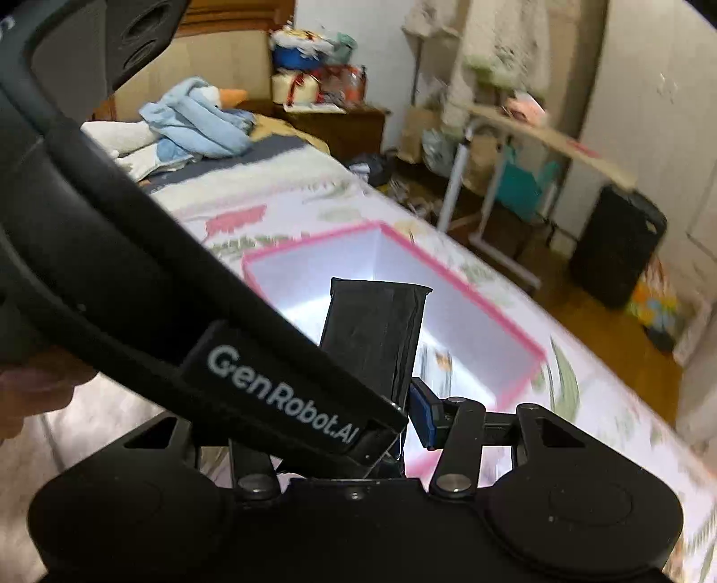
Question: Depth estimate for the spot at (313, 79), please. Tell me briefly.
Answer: Measured from the camera, the spot at (313, 79) is 114.5 centimeters away.

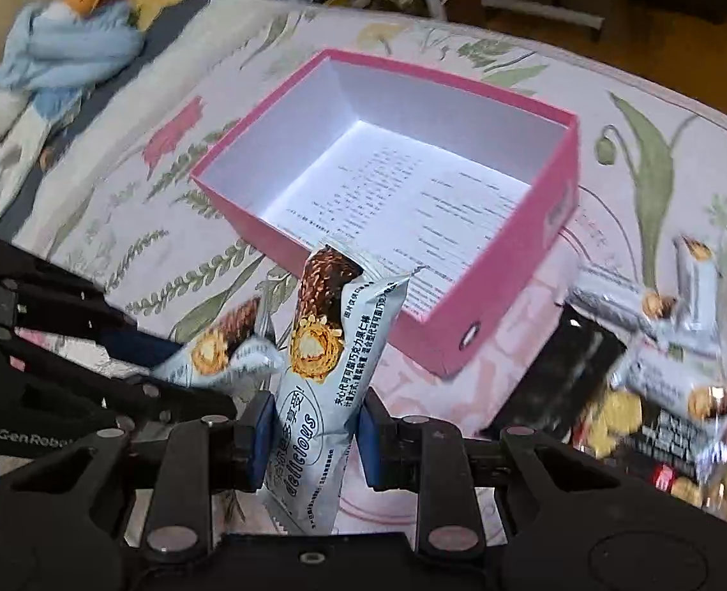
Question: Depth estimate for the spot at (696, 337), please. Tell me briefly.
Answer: Measured from the camera, the spot at (696, 337) is 29.2 centimeters away.

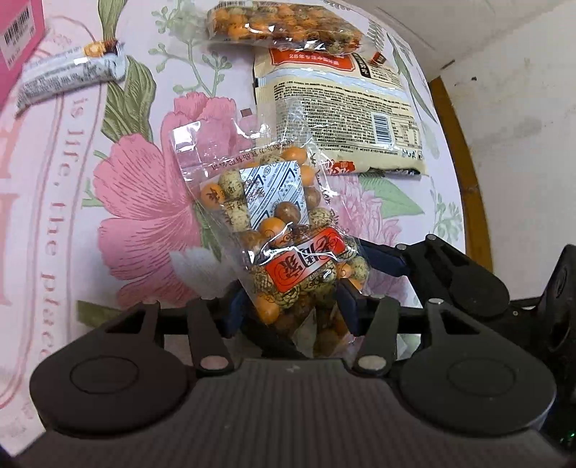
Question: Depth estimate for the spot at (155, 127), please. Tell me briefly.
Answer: Measured from the camera, the spot at (155, 127) is 16.5 centimeters away.

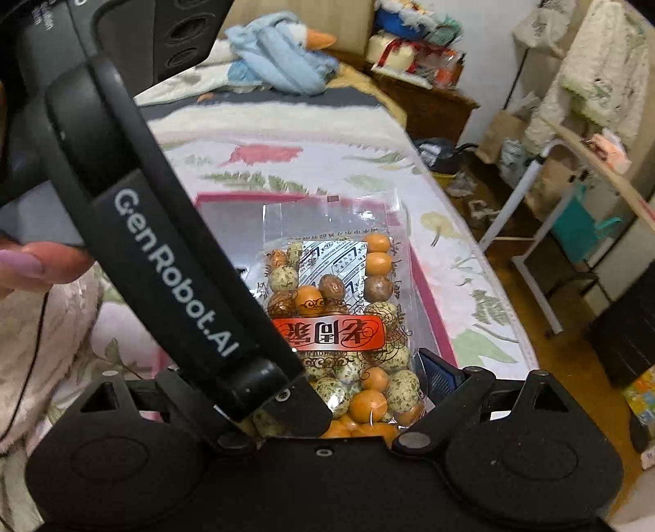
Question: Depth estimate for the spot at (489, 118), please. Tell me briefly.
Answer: Measured from the camera, the spot at (489, 118) is 141.6 centimeters away.

